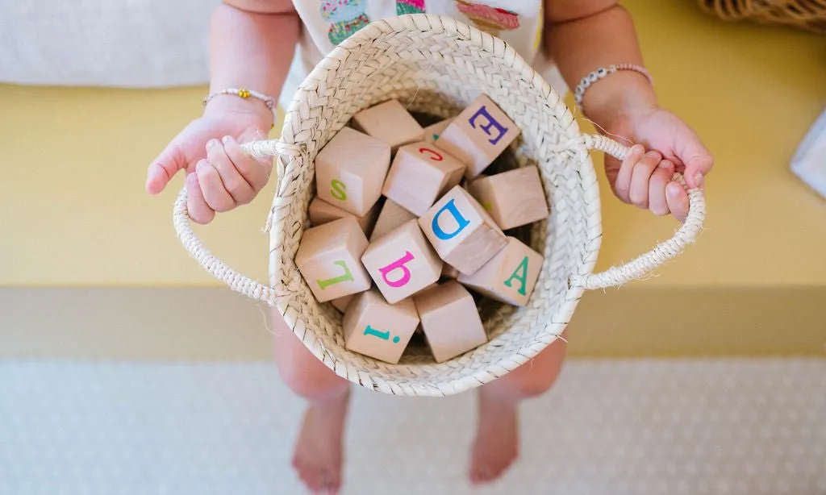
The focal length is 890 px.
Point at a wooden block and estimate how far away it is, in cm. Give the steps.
Pixel: (461, 231)
Endpoints: (435, 203), (489, 259)
Size in pixels = √((489 − 435)² + (259 − 203)²) = 78 px
True size ≈ 5.1 cm
Depth = focal length × true size ÷ size in pixels = 890 × 5.1 ÷ 78 = 58.2 cm
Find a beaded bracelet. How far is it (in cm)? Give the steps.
Pixel: (604, 74)
Endpoints: (573, 92), (644, 67)
Size in pixels = √((644 − 573)² + (92 − 67)²) = 75 px
True size ≈ 5.2 cm
Depth = focal length × true size ÷ size in pixels = 890 × 5.2 ÷ 75 = 61.7 cm
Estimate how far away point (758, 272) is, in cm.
70.5
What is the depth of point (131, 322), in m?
0.76
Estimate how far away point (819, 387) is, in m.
0.86
